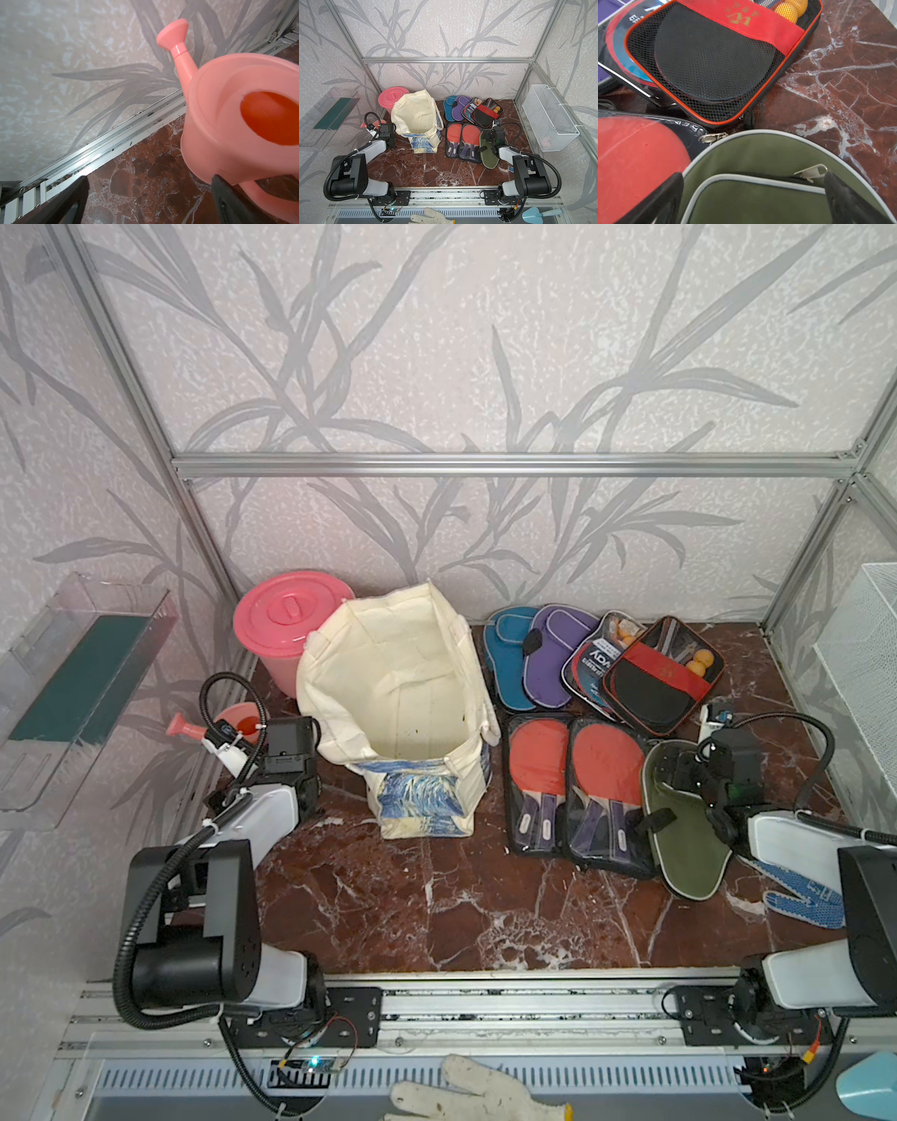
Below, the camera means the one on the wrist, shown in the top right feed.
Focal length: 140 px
- How far does the olive case near column 751, row 203 sit to either side of the jaws? I need it in cm. Answer in JSON. Use signs: + is right.
- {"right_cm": -0.1}
- Give me the depth of the olive case near column 751, row 203. I need it in cm. Answer in JSON.
- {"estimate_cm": 11.4}
